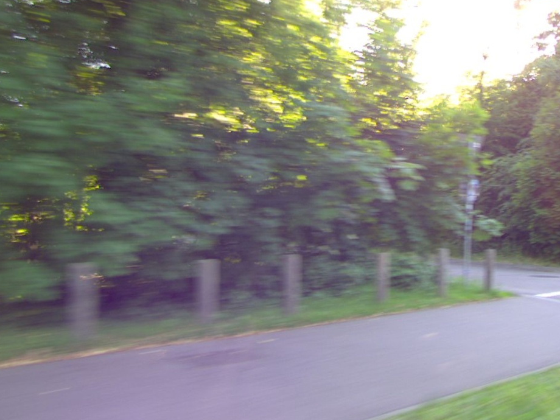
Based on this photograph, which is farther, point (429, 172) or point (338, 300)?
point (429, 172)

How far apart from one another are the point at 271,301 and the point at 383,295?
5.91 ft

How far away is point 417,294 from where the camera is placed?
10.3 m

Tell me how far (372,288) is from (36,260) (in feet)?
18.1

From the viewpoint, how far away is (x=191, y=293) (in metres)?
11.5

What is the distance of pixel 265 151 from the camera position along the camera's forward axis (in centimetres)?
907

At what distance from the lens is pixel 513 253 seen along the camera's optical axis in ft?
70.7

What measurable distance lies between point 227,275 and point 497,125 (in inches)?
908

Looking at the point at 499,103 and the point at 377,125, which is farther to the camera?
the point at 499,103

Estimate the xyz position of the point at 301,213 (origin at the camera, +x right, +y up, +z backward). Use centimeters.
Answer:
(35, -5, -969)

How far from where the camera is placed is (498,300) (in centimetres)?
1054

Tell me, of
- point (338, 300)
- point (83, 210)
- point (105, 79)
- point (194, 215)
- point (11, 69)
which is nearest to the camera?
point (11, 69)

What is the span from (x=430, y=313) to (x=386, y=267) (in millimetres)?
2055

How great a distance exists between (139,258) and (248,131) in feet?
8.27

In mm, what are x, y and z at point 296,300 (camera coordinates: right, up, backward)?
(269, -1428, -9848)

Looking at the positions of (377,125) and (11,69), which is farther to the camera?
(377,125)

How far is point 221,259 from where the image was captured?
29.9 feet

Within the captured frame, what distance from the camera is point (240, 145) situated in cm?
834

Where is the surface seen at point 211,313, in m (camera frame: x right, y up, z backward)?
(-0.85, -1.25, -7.57)

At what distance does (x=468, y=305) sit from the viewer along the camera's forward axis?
32.7 feet

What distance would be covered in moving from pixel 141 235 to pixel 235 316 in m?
1.78

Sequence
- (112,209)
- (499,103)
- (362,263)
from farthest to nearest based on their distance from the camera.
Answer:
(499,103)
(362,263)
(112,209)

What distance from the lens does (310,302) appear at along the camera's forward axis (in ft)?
30.3
